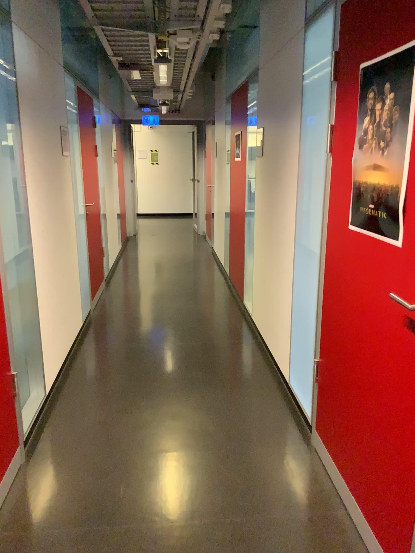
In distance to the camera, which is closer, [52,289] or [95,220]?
[52,289]

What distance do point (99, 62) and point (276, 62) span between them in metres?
1.90

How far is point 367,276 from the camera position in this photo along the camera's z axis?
5.72 ft

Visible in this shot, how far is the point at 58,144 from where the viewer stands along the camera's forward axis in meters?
3.04

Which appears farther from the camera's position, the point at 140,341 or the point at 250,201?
the point at 250,201

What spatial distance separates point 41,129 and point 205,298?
2.69 metres

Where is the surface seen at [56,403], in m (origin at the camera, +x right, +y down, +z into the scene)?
(-0.93, 0.83, 2.84)

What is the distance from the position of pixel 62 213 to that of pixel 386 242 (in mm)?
2364

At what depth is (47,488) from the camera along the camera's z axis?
2096 millimetres

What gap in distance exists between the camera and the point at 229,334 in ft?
12.9

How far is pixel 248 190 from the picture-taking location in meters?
4.43

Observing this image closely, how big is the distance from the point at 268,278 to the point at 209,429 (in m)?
1.29

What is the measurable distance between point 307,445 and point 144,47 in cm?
304

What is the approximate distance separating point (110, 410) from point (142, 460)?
53 centimetres

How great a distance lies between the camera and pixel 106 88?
4492 mm

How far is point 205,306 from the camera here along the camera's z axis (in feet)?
15.4

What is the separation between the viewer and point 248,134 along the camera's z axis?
4203mm

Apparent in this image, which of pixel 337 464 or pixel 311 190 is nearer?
pixel 337 464

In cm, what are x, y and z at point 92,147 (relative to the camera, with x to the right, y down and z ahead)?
(-108, -118, 438)

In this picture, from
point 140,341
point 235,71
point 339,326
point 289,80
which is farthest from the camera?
point 235,71

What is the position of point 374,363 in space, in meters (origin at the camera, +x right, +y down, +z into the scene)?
(0.62, 0.34, 1.70)

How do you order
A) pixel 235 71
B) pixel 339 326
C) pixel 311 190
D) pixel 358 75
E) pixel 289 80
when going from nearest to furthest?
pixel 358 75 → pixel 339 326 → pixel 311 190 → pixel 289 80 → pixel 235 71

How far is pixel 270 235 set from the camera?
10.9 ft
